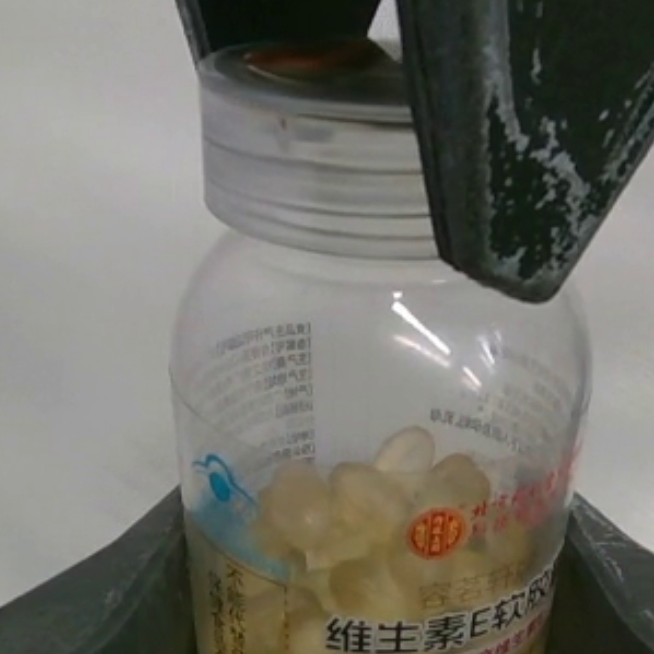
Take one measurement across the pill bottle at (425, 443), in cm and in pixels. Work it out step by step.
Physical size ≈ 4.9 cm
Edges: (176, 419), (575, 459)
Apparent size = √((575 - 176)² + (459 - 419)²) = 401 px
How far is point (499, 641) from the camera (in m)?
0.11
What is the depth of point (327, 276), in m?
0.09
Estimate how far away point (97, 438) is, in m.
0.47
